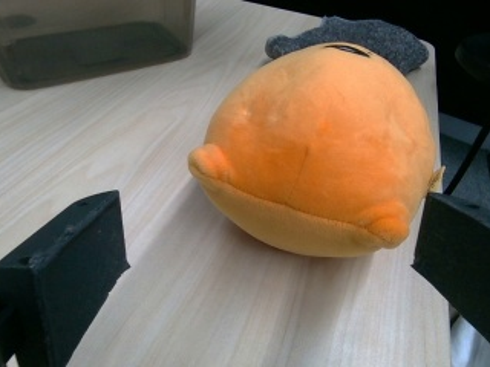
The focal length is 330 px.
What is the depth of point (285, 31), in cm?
46.0
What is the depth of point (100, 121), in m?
0.287
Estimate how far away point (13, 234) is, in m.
0.203
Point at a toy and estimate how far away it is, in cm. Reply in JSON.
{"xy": [351, 34], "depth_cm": 38.5}
